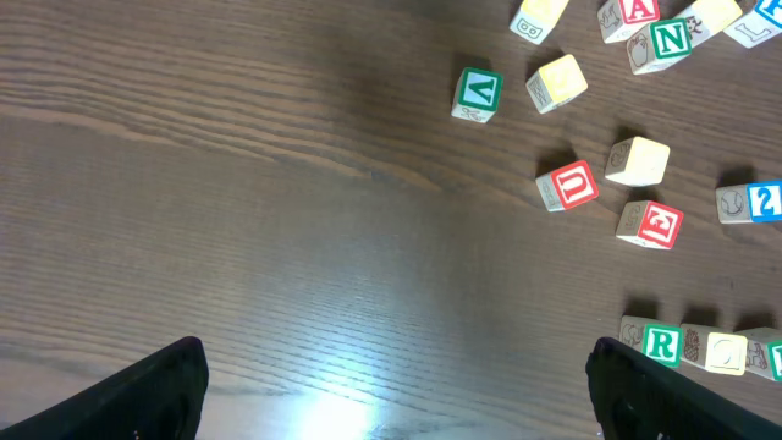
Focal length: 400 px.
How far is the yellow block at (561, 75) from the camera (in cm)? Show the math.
True size ≈ 3.0 cm
Edges: (555, 61), (572, 97)
Size in pixels = sqrt((572 - 555)^2 + (97 - 61)^2) = 40 px
Distance = focal length * true size / size in pixels = 400 * 3.0 / 40 = 30.0 cm
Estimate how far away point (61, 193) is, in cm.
31.8
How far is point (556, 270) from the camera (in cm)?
32.6
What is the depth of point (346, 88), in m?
0.327
